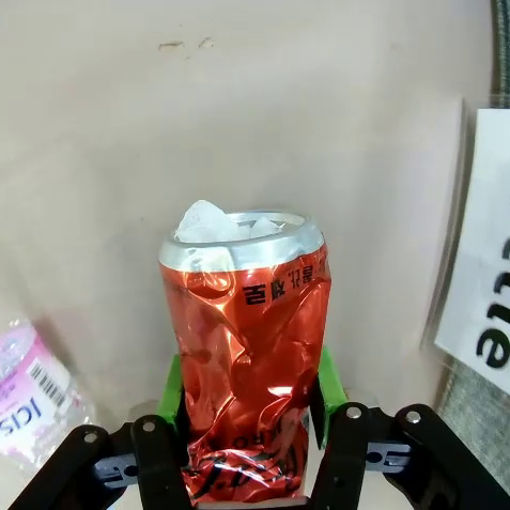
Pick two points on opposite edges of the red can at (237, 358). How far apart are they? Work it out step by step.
True span: about 4.5 cm
Edges: (180, 365), (321, 349)
Apparent span = sqrt((321 - 180)^2 + (365 - 349)^2) = 142 px
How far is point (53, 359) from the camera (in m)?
0.163
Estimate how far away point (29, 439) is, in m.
0.142
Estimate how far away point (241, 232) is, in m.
0.114
